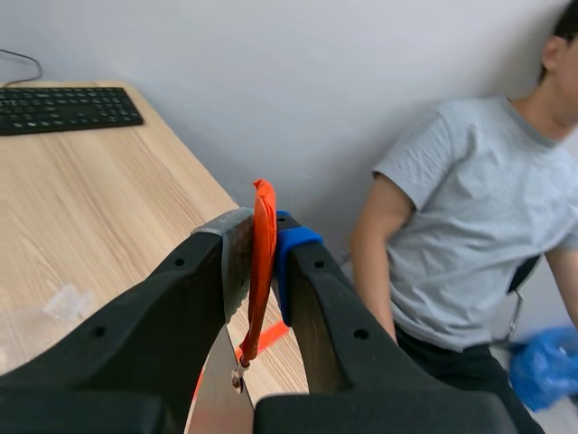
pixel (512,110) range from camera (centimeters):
69.4
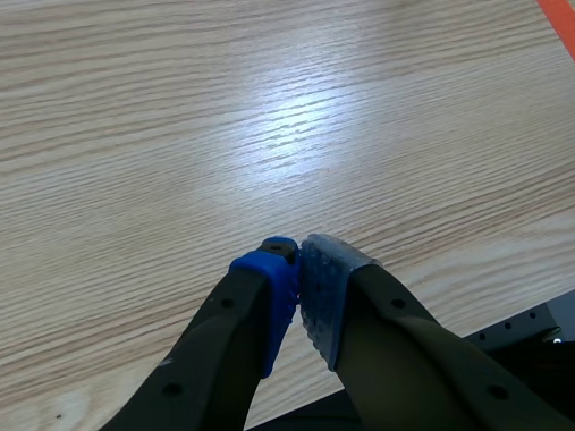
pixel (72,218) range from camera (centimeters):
17.1
